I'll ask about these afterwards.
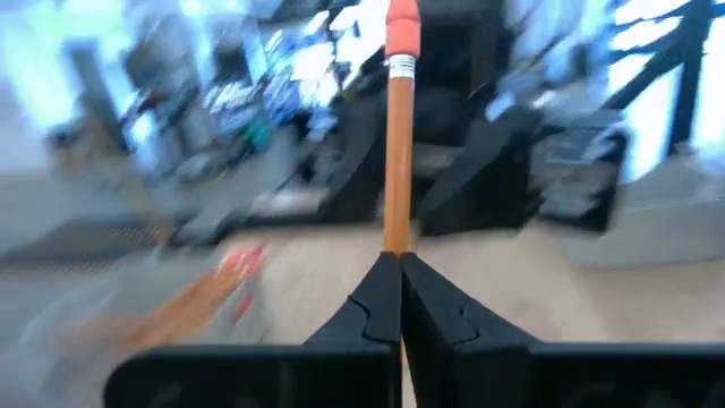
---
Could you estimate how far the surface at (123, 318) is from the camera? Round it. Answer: Maybe 43 cm.
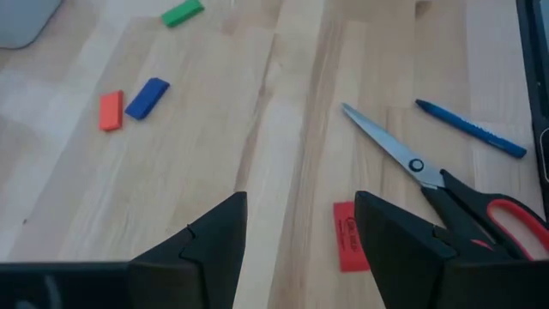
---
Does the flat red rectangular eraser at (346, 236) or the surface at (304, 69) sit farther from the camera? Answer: The surface at (304, 69) is more distant.
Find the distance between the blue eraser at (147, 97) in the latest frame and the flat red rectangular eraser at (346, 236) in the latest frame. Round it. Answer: The distance is about 23 cm.
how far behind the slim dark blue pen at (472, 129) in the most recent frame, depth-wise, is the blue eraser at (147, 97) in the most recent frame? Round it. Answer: by 6 cm
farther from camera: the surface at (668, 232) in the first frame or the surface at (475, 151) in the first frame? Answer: It's the surface at (668, 232) in the first frame.
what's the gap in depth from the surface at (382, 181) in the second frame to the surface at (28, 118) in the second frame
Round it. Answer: I'd say 8 cm.
